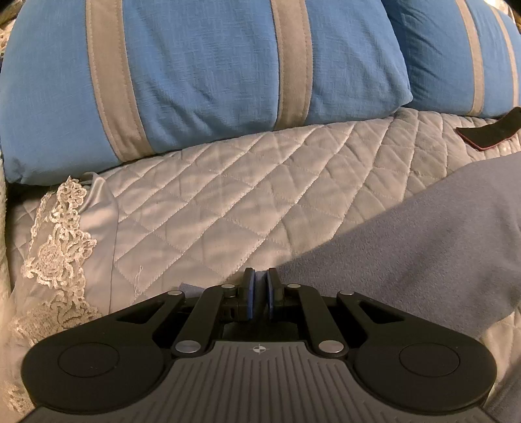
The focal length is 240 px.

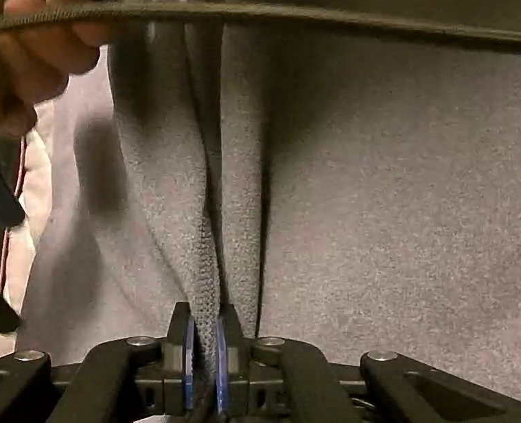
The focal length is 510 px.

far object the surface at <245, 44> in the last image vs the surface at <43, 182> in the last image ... The surface at <43, 182> in the last image
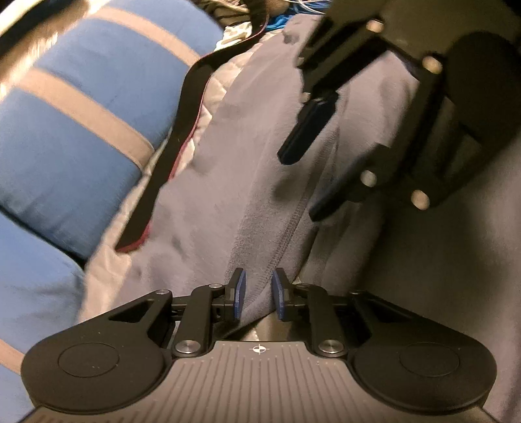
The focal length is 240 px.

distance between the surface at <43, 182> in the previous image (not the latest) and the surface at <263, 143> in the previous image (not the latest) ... 218 mm
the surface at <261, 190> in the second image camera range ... 158 mm
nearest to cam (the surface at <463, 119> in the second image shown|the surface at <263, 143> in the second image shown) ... The surface at <463, 119> in the second image shown
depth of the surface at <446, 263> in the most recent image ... 95 mm
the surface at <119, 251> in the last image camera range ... 259 mm
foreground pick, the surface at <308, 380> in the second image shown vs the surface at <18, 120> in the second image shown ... The surface at <308, 380> in the second image shown
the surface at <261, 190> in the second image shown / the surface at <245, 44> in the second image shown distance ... 50 mm
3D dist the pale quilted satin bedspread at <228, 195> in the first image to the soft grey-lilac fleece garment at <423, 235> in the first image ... 160 mm
